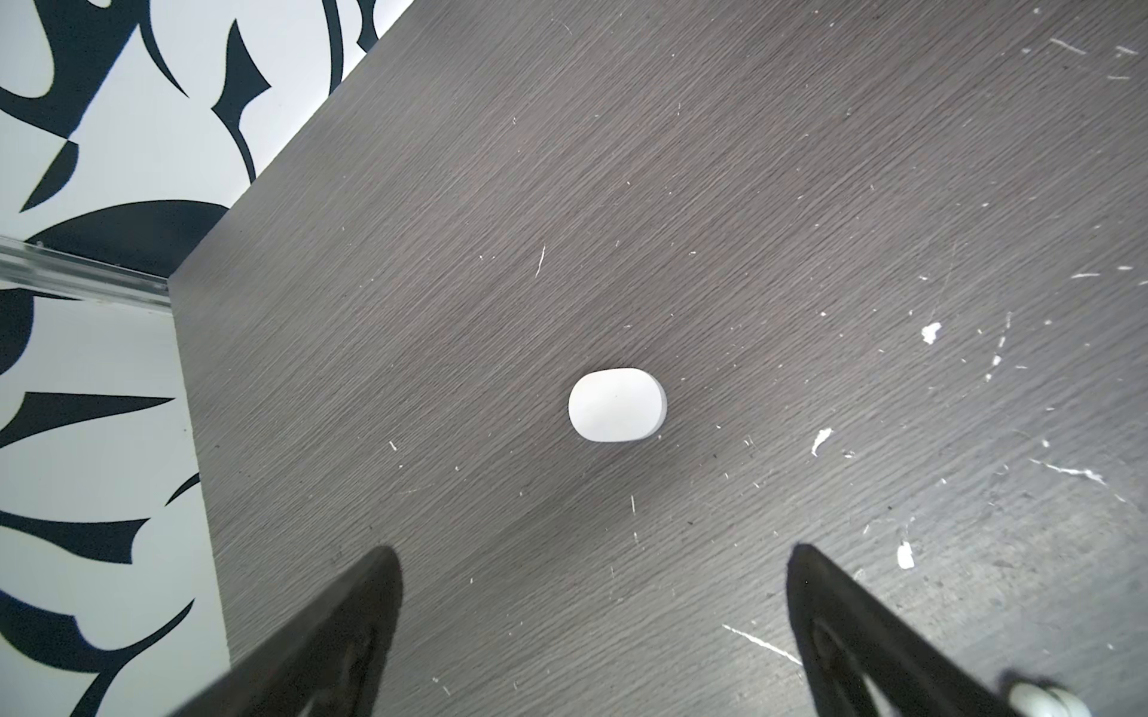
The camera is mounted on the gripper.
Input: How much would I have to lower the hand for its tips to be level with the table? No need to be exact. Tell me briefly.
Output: I'd estimate 16 centimetres.
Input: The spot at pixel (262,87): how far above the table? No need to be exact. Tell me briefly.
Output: It's 3 centimetres up.
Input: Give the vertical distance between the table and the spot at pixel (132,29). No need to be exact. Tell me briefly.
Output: It's 13 centimetres up.
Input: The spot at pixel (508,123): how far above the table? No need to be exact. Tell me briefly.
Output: Its height is 0 centimetres.
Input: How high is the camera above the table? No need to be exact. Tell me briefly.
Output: It's 26 centimetres up.
